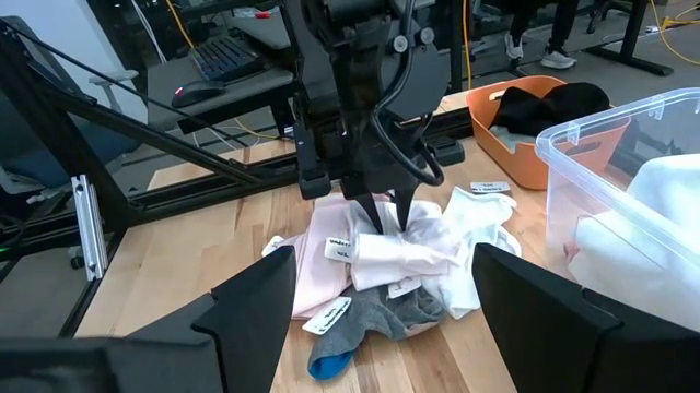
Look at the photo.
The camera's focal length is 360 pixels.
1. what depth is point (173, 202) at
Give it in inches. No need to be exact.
roughly 23 in
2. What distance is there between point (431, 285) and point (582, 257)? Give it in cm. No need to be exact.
roughly 14 cm
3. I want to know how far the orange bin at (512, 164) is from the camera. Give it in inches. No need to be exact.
roughly 19 in
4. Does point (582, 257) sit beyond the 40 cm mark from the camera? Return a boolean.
false
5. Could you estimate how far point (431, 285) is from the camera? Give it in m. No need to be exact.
roughly 0.37 m
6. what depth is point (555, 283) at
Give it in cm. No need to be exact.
roughly 8 cm
